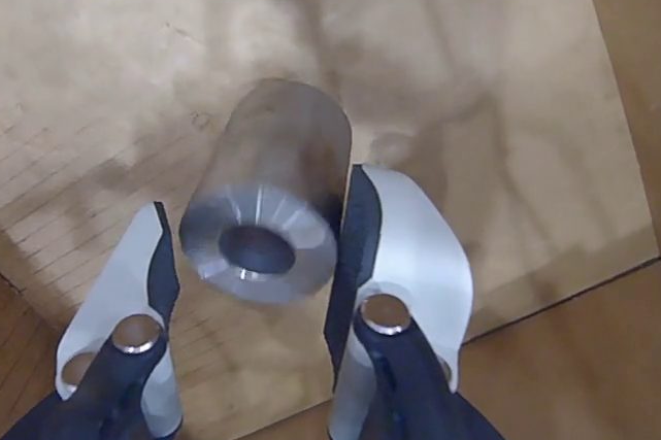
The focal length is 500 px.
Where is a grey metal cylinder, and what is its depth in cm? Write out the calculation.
Pixel: (259, 228)
Edge pixels: (210, 161), (340, 222)
Size in the image = √((340 - 210)² + (222 - 161)²) = 144 px
Physical size ≈ 3.4 cm
Distance from the camera = focal length × physical size / size in the image = 500 × 3.4 / 144 = 11.8 cm
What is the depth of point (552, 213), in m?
0.169
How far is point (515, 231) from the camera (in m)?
0.173
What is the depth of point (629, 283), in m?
0.178
